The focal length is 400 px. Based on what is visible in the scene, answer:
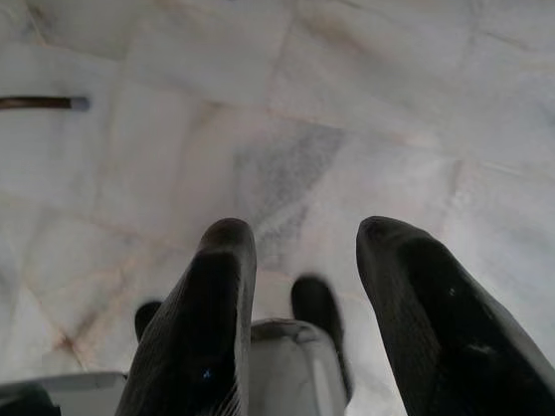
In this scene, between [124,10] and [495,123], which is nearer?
[495,123]

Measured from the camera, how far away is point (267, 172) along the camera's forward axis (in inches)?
25.85

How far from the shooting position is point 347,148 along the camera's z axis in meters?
0.639

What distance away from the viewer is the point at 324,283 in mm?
610

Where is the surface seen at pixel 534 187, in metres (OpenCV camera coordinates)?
(0.379, -0.030, 0.597)

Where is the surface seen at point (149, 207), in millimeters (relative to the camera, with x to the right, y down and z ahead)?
(-220, 0, 685)

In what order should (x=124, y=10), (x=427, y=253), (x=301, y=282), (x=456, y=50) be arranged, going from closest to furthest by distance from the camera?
(x=427, y=253), (x=301, y=282), (x=456, y=50), (x=124, y=10)

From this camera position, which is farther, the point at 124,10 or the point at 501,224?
the point at 124,10

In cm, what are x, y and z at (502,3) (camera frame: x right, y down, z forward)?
(34.5, -31.3, 61.8)

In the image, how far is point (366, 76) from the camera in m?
0.641

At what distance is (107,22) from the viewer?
80.3cm

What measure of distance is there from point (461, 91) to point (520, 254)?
26.0 cm

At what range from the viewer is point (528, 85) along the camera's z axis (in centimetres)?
60.6

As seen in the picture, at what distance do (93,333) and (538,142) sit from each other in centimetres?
77.6

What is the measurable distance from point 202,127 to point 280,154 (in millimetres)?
145

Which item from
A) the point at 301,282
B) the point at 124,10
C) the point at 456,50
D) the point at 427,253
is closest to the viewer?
the point at 427,253

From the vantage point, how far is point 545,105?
60.2 cm

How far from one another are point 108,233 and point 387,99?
0.521 meters

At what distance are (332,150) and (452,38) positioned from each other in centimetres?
25.2

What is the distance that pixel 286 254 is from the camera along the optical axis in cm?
64.4

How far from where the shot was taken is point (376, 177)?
2.065 feet

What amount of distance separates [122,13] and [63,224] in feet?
1.441

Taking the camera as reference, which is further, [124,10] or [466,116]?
[124,10]
